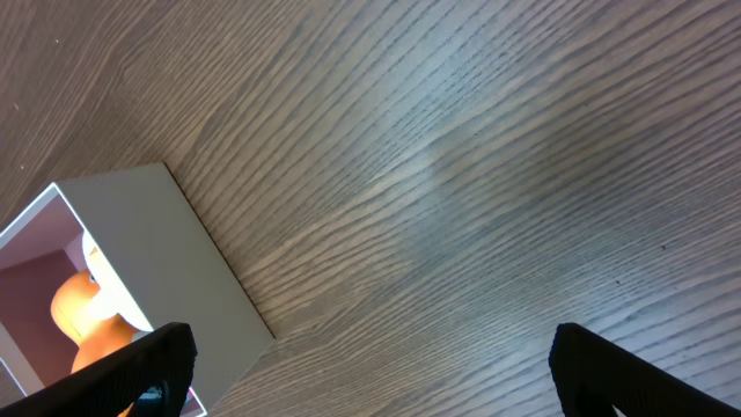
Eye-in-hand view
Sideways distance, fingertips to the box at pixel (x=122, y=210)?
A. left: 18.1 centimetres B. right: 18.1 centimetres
A
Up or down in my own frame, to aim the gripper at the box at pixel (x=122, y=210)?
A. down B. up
A
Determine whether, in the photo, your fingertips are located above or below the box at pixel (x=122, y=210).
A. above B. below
B
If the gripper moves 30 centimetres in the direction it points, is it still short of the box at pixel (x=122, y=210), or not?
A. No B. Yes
A
